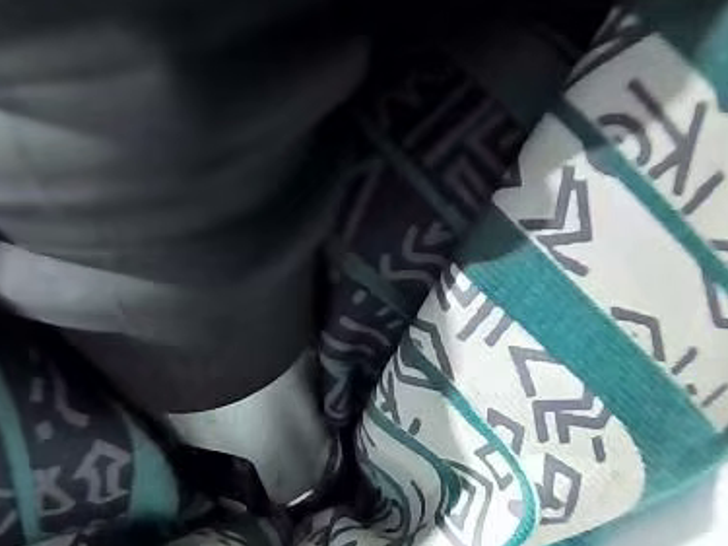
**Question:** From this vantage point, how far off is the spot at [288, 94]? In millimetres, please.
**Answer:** 49 millimetres

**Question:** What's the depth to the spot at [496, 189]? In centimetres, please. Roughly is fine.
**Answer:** 6 centimetres

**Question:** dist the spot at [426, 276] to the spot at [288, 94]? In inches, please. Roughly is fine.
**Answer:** 1 inch

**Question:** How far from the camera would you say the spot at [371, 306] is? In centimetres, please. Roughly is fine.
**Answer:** 7 centimetres

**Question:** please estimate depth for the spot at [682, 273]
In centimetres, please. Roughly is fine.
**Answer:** 5 centimetres

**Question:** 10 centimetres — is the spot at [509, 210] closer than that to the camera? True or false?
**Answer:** true

